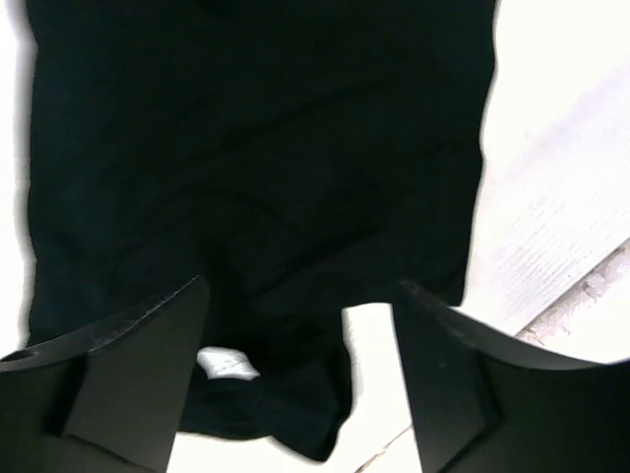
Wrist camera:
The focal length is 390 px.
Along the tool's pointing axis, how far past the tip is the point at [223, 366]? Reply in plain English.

1.5 cm along the approach axis.

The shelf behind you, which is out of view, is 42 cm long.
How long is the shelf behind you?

The shelf behind me is 42 cm long.

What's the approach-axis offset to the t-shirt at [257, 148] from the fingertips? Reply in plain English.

The t-shirt at [257, 148] is 9.1 cm ahead.

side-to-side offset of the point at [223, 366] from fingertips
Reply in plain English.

Roughly 5.2 cm to the left for the point at [223, 366].

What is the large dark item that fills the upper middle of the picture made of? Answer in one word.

Fabric

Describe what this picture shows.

A dark, wrinkled piece of cloth lies spread out on a pale surface, with two dark gripper fingers reaching in from the bottom corners.

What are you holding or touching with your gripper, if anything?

My gripper's jaws are open and don't appear to be holding anything.

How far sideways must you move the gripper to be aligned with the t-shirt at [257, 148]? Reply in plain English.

My estimate is 2.4 cm to the left.

